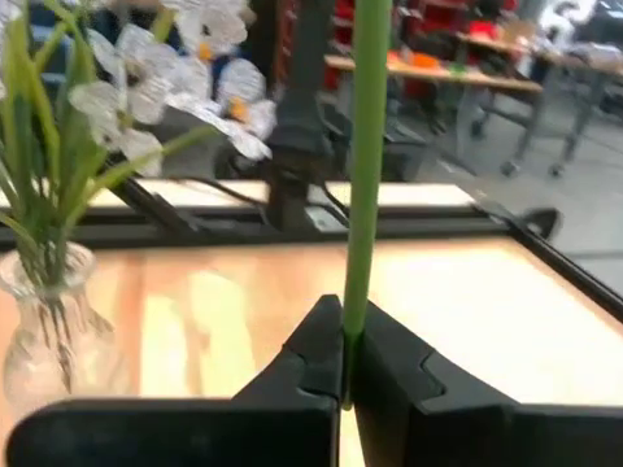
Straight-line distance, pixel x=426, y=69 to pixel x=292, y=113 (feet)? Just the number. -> 9.0
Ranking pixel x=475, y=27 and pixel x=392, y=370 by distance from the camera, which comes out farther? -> pixel x=475, y=27
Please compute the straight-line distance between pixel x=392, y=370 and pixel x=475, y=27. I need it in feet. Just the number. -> 14.5
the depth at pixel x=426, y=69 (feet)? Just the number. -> 9.5
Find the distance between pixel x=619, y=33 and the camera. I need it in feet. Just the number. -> 12.1
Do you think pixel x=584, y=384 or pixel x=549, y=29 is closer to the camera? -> pixel x=584, y=384
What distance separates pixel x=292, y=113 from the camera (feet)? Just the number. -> 1.5
